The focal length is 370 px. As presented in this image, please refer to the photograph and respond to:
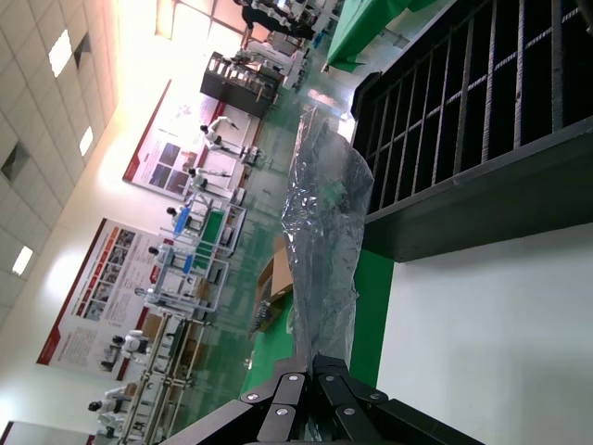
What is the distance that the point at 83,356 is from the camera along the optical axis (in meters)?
6.642

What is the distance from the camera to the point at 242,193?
7.629m

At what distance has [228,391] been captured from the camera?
14.017 feet

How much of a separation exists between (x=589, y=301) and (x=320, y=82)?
5242 mm

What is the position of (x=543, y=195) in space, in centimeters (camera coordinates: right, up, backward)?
(24.9, 2.6, -36.0)

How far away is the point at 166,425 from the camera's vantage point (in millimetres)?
6199

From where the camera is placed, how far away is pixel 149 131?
7.772 meters

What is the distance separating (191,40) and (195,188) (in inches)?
148.87

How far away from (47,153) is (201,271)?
308.3 cm

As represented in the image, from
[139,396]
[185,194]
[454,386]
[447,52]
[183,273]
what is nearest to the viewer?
[454,386]

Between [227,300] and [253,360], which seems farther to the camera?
[227,300]

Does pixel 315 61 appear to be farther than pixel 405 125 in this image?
Yes

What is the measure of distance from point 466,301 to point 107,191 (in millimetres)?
7876

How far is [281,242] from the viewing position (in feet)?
4.460

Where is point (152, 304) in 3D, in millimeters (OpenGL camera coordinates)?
(-2472, -1462, -6325)

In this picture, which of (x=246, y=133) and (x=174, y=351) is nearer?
(x=174, y=351)

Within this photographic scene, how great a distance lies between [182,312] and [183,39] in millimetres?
6107

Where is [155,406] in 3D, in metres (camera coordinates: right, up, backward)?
(-2.292, -3.065, -5.949)

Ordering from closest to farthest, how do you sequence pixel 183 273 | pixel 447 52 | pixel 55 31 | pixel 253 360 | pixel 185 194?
pixel 447 52 → pixel 253 360 → pixel 55 31 → pixel 183 273 → pixel 185 194

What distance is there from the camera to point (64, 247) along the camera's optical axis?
6805 millimetres

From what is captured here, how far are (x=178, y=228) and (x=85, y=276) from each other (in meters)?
2.135

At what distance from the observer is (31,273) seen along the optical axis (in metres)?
6.537

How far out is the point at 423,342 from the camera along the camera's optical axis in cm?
55.2
